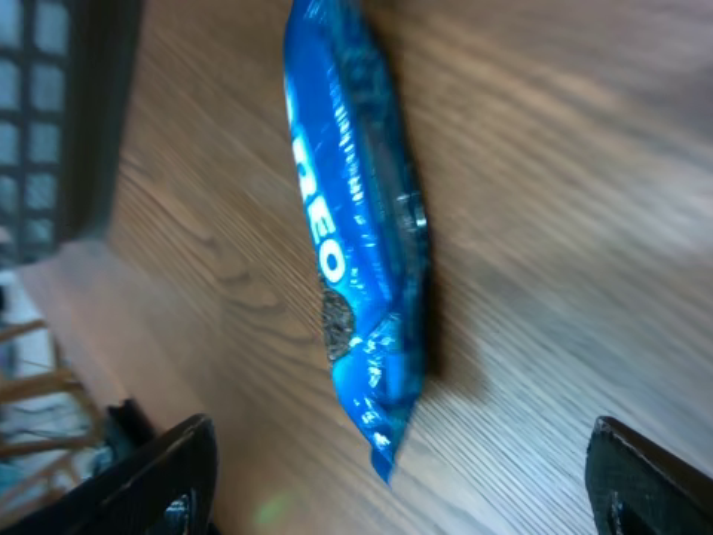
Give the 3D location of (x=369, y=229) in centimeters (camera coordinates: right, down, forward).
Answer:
(0.5, -1.4, 17.7)

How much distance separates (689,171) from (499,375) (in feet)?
0.33

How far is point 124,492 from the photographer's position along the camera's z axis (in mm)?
69

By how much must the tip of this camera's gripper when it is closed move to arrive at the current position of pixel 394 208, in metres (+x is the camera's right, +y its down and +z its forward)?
(0.006, -0.056, 0.086)

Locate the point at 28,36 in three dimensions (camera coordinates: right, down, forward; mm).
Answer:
(-183, -130, 286)

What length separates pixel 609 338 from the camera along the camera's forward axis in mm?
160

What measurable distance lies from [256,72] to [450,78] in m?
0.12

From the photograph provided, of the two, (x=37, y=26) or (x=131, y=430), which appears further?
(x=131, y=430)

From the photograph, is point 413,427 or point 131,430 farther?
point 131,430

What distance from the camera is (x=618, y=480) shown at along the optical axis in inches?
3.04

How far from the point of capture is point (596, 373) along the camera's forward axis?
0.542ft

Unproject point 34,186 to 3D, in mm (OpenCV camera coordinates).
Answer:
(-214, -54, 341)

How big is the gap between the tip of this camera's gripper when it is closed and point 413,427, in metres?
0.14

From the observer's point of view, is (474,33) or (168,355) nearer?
(474,33)

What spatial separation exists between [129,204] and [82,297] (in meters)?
0.14

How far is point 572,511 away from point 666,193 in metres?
0.12

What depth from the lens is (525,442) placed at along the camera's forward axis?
18.8 cm

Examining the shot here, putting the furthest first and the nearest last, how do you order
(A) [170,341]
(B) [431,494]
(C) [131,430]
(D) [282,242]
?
1. (C) [131,430]
2. (A) [170,341]
3. (D) [282,242]
4. (B) [431,494]

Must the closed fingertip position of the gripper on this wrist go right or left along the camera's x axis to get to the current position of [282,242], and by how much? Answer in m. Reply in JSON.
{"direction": "left", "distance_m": 0.048}

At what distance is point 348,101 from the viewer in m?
0.17

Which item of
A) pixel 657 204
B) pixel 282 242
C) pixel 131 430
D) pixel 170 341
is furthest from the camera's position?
pixel 131 430

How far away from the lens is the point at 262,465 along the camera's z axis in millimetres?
314

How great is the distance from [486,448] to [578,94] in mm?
144

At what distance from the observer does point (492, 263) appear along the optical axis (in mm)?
186

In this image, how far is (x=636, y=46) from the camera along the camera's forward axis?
0.14 metres

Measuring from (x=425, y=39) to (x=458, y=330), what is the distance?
0.12 metres

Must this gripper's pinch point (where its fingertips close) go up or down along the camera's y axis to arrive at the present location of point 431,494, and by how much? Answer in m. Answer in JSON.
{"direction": "down", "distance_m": 0.072}
